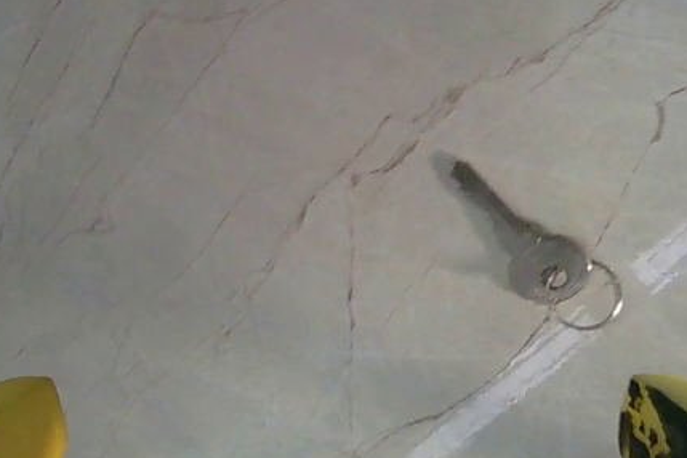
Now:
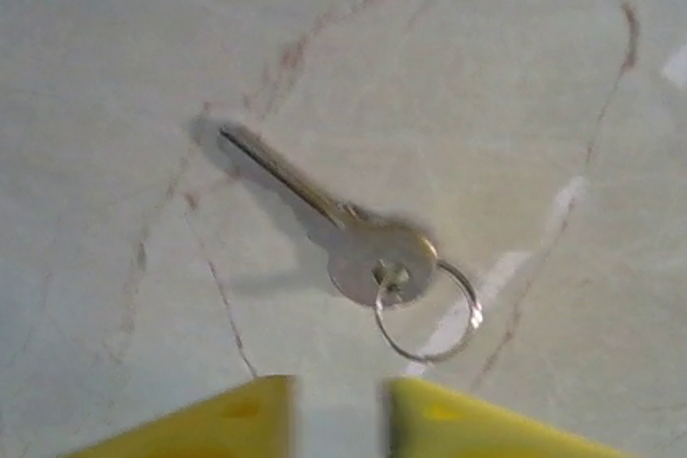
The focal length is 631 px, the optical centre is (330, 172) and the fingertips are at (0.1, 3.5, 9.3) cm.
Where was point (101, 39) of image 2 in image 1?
[334, 61]
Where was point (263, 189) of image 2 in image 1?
[407, 180]
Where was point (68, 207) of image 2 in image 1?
[262, 169]
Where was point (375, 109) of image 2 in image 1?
[496, 139]
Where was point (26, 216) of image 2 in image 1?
[227, 170]
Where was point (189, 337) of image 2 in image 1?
[312, 285]
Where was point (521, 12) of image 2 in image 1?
[598, 96]
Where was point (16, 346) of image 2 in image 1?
[173, 273]
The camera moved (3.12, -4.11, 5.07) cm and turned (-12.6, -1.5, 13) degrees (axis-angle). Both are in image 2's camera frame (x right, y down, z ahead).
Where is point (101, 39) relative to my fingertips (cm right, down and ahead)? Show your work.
In image 1: (334, 61)
Lens distortion: small
With the camera's turn undone = (334, 61) rotated by (12.6, 1.5, -13) degrees = (308, -89)
Disparity in x = 308 - 101 = 207 px
Pixels from centre = 308 - 330 = -22 px
Depth = (focal length * move right - pixels from centre * move ahead) / disparity = (631 * 3.12 - (-22) * 5.07) / 207 = (1968.72 - (-111.54)) / 207 = 2080.26 / 207 = 10.0 cm
Right of the camera = (x - centre x) * depth / focal length = (101 - 330) * 10.0 / 631 = -3.6 cm
Down from the camera = (y - centre y) * depth / focal length = (39 - 172) * 10.0 / 631 = -2.1 cm
From the fingertips = (right, down, depth) - fingertips = (-3.6, -2.1, 10.0) - (0.1, 3.5, 9.3) = (-3.7, -5.6, 0.7) cm
Between the fingers? no
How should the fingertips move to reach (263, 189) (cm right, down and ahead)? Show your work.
In image 1: (407, 180)
Lens distortion: small
With the camera's turn undone = (407, 180) rotated by (12.6, 1.5, -13) degrees = (410, 20)
Disparity in y = 20 - 189 = -169 px
Pixels from centre = 20 - 172 = -152 px
Depth = (focal length * move down - pixels from centre * move ahead) / disparity = (631 * (-4.11) - (-152) * 5.07) / (-169) = (-2593.41 - (-770.64)) / (-169) = -1822.77 / (-169) = 10.8 cm
Right of the camera = (x - centre x) * depth / focal length = (263 - 330) * 10.8 / 631 = -1.1 cm
Down from the camera = (y - centre y) * depth / focal length = (189 - 172) * 10.8 / 631 = 0.3 cm
From the fingertips = (right, down, depth) - fingertips = (-1.1, 0.3, 10.8) - (0.1, 3.5, 9.3) = (-1.2, -3.2, 1.5) cm
Between the fingers? no
